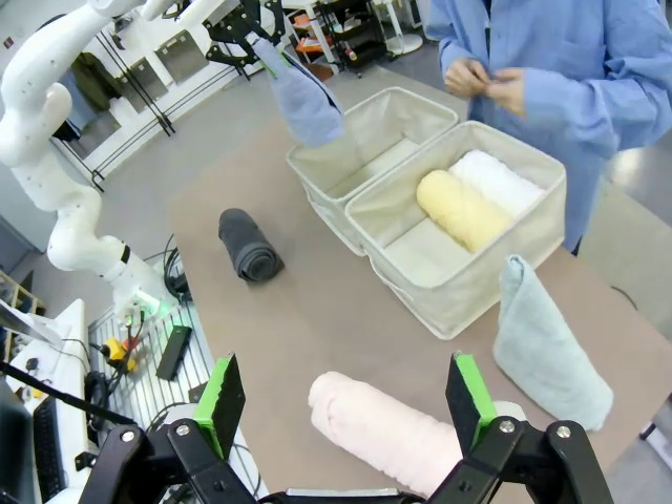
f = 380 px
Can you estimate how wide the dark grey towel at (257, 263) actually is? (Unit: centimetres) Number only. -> 7.7
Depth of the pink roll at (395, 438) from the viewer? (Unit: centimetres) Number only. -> 41.7
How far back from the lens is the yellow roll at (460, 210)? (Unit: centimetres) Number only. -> 57.0
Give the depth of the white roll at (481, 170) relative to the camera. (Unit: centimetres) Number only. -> 59.4
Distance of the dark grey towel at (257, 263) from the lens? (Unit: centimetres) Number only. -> 69.5
